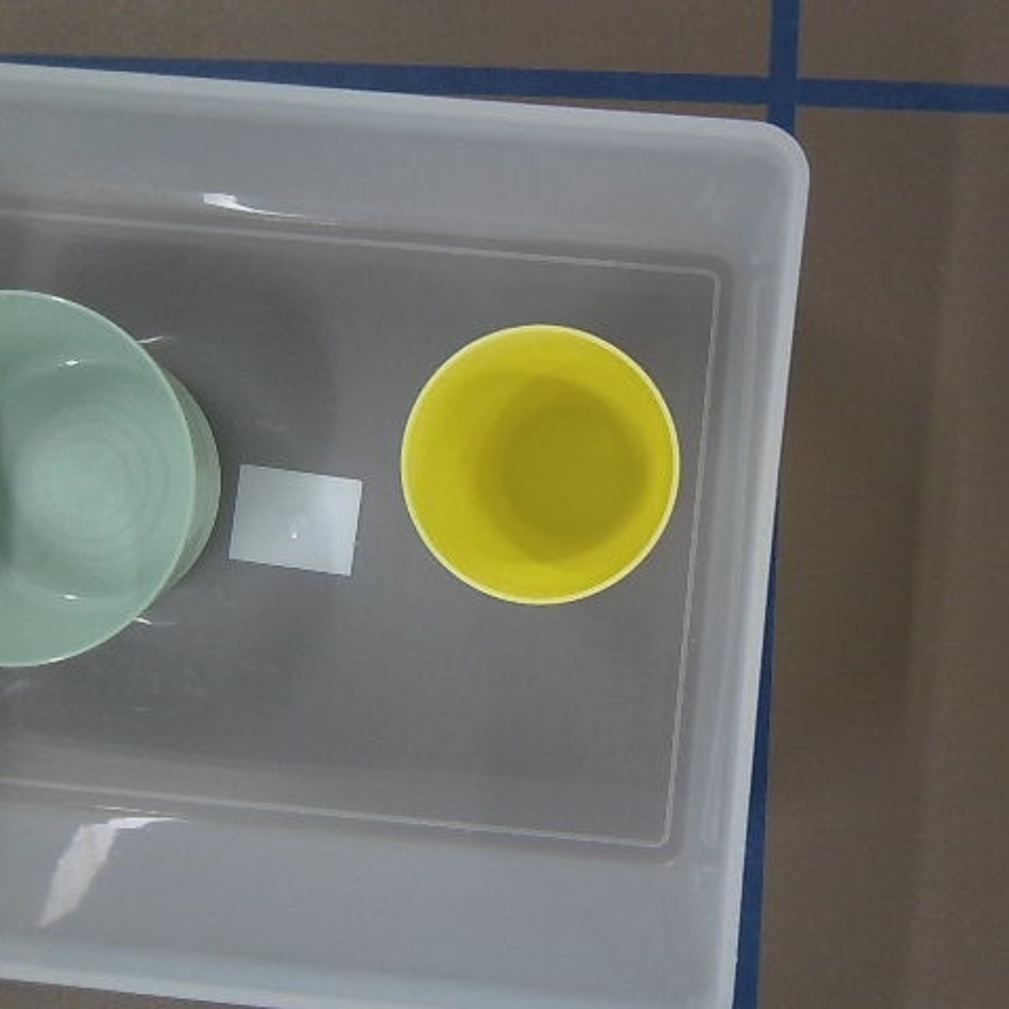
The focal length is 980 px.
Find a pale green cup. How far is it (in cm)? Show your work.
Position in the image: (55, 505)
Edge pixels: (93, 312), (93, 648)
Size in pixels = 648 - 312 = 336 px
Physical size ≈ 11.0 cm
Distance from the camera = focal length × physical size / size in pixels = 980 × 11.0 / 336 = 32.1 cm
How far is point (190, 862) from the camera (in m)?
0.334
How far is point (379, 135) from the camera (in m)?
0.269
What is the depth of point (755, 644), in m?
0.252
